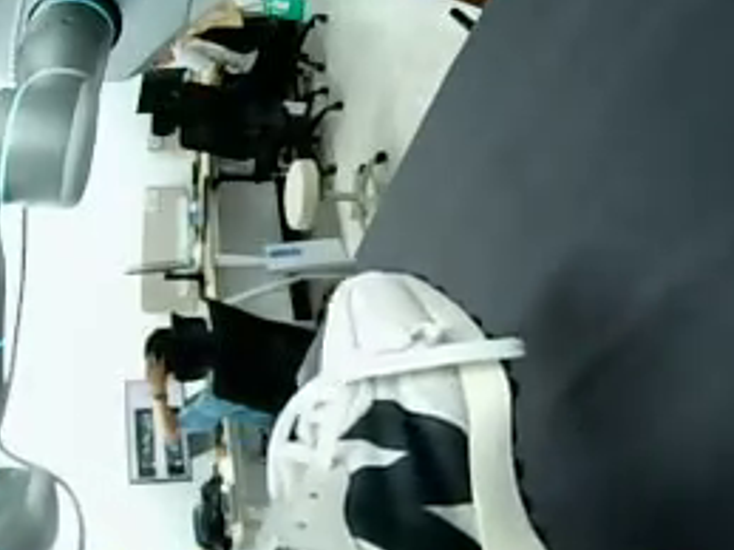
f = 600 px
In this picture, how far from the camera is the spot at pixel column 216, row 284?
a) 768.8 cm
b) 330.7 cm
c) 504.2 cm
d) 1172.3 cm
b
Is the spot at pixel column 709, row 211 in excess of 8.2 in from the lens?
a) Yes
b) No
a
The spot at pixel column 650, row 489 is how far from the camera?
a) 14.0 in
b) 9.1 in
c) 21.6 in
a
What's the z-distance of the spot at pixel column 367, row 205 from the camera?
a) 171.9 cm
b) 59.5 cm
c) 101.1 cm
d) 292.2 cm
d
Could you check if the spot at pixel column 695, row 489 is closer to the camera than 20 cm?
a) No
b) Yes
a
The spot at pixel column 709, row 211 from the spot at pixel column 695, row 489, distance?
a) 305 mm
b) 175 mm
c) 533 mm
b
